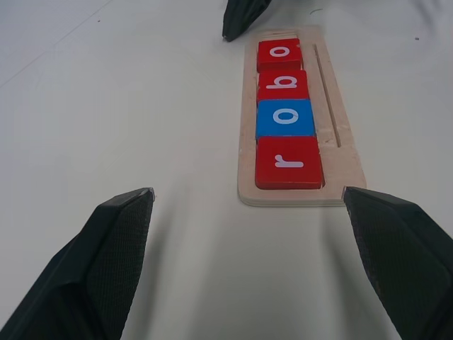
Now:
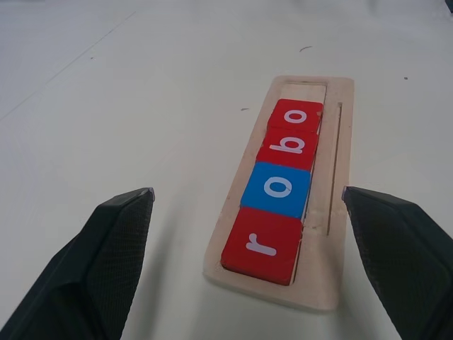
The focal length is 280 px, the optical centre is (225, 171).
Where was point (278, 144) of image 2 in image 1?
[273, 83]
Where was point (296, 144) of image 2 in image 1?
[290, 81]
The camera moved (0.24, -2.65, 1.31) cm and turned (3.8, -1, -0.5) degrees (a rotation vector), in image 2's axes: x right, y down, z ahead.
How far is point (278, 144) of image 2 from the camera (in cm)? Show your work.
Same point in image 1: (273, 83)
Lens distortion: small
Corrected for the turn = (273, 83) rotated by (-3.8, 1, 0.5) degrees = (278, 103)
Disparity in y = 103 - 144 = -41 px
Pixels from centre = 103 - 171 = -68 px
Depth = (focal length × move down - pixels from centre × move ahead) / disparity = (280 × (-2.65) - (-68) × 1.31) / (-41) = (-742 - (-89.08)) / (-41) = -652.92 / (-41) = 15.9 cm
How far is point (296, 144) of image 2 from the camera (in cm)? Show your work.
Same point in image 1: (290, 81)
Lens distortion: small
Corrected for the turn = (290, 81) rotated by (-3.8, 1, 0.5) degrees = (295, 101)
Disparity in y = 101 - 144 = -43 px
Pixels from centre = 101 - 171 = -70 px
Depth = (focal length × move down - pixels from centre × move ahead) / disparity = (280 × (-2.65) - (-70) × 1.31) / (-43) = (-742 - (-91.7)) / (-43) = -650.3 / (-43) = 15.1 cm
